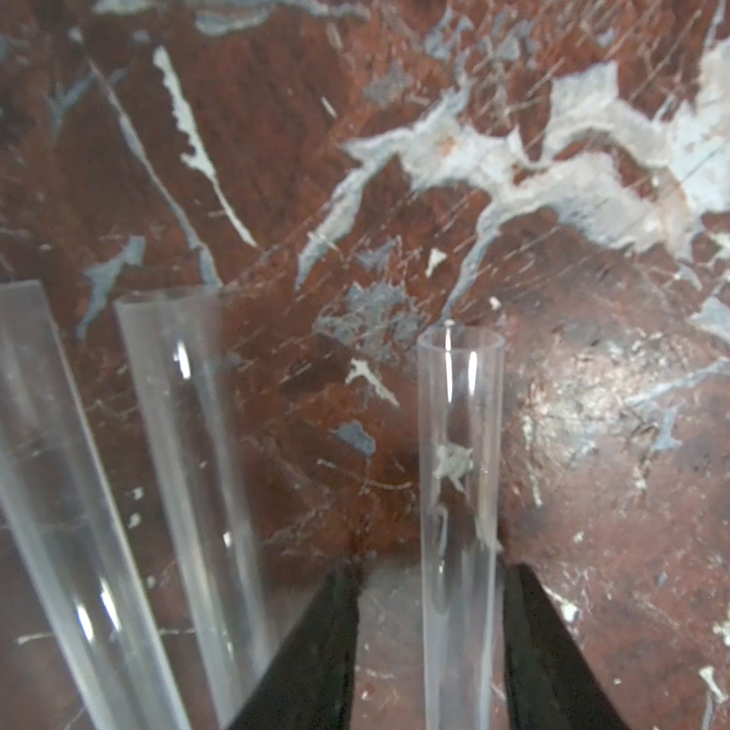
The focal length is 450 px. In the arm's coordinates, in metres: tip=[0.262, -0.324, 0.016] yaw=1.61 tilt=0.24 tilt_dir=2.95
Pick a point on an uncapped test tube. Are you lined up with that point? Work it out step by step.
Uncapped test tube: pixel (459, 492)
Spot straight below the gripper: (428, 573)
Offset right in the image ≈ 0.007 m
Offset up in the image ≈ 0.019 m
Image right, in the arm's axes = (cos(yaw), sin(yaw)) = (cos(1.61), sin(1.61)) = (-0.039, 0.999)
Image up, in the arm's axes = (-sin(yaw), cos(yaw)) = (-0.999, -0.039)
Move = offset right · image right + offset up · image up = 0.007 · (-0.039, 0.999) + 0.019 · (-0.999, -0.039) = (-0.019, 0.006) m
Goal = tip + move = (0.262, -0.324) + (-0.019, 0.006) = (0.243, -0.318) m
Length of the move = √((-0.019)² + 0.006²) = 0.01992 m
Lined up (within 0.02 m)? 0.01992 < 0.02, so yes
